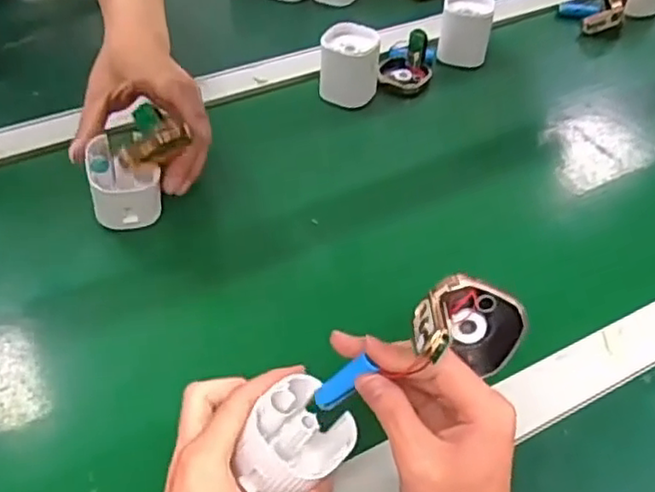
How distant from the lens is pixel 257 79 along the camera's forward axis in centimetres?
72.6

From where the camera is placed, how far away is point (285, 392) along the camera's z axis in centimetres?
37.9

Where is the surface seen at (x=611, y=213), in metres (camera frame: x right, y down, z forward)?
(0.541, -0.061, 1.279)

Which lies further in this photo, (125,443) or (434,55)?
(434,55)

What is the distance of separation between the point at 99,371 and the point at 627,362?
389mm

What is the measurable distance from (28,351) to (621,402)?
425mm

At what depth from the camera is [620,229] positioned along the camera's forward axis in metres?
1.254

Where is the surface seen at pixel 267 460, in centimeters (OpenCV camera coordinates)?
(-3.3, 11.8, 36.8)

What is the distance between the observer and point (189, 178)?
1.799 ft

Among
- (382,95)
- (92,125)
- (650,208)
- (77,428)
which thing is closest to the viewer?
(77,428)

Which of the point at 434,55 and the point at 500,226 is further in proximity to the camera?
the point at 500,226

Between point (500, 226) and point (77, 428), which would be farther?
point (500, 226)

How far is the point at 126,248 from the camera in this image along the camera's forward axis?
0.562 metres

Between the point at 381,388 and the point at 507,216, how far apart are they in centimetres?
102.6

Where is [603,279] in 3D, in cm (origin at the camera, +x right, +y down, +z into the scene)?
(53.5, 6.5, 130.0)

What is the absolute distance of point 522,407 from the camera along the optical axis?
0.459 metres

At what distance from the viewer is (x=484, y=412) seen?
340 millimetres

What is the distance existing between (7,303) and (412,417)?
34.0 centimetres

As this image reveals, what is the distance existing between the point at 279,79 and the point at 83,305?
1.096 feet

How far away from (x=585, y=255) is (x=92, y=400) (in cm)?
106.9

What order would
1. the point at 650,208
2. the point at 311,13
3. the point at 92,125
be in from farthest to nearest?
the point at 650,208, the point at 311,13, the point at 92,125

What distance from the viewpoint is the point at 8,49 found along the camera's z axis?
739 mm

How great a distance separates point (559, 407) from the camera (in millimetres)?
456
